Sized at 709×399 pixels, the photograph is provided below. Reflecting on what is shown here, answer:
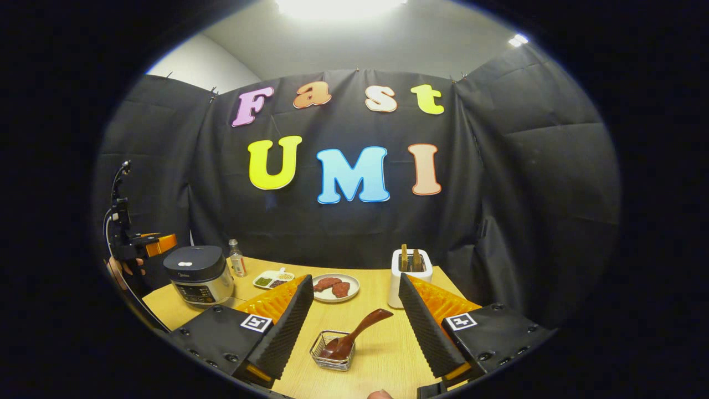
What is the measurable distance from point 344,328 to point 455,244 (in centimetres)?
78.2

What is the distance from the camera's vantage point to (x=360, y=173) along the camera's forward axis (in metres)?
0.88

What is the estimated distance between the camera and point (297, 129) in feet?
2.85

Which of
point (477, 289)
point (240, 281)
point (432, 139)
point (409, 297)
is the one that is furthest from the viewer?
point (432, 139)

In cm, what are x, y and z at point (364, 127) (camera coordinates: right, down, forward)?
(4.2, -46.0, 87.3)

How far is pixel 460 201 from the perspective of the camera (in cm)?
84.4

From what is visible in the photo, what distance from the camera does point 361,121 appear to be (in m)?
0.87

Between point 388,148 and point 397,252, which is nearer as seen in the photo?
point 397,252

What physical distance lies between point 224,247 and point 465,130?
1704 millimetres

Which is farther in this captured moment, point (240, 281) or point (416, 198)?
point (416, 198)

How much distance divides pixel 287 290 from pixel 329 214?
785mm

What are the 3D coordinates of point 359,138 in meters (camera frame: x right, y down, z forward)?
(0.015, -0.383, 0.875)

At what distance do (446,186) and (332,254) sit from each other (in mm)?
744

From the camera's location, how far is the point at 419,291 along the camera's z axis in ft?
0.35

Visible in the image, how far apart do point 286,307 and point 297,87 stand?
4.141 ft

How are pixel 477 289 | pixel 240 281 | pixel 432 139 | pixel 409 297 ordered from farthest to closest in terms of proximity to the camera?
pixel 432 139 > pixel 477 289 > pixel 240 281 > pixel 409 297

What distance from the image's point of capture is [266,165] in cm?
86.2

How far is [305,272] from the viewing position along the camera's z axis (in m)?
0.74

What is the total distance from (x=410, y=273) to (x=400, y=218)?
19.10 inches

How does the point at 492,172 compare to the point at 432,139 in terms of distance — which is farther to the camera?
the point at 432,139

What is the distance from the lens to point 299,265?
89.3cm

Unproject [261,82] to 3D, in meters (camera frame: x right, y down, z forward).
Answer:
(-0.702, -1.005, 0.849)

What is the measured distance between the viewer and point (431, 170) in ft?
2.85
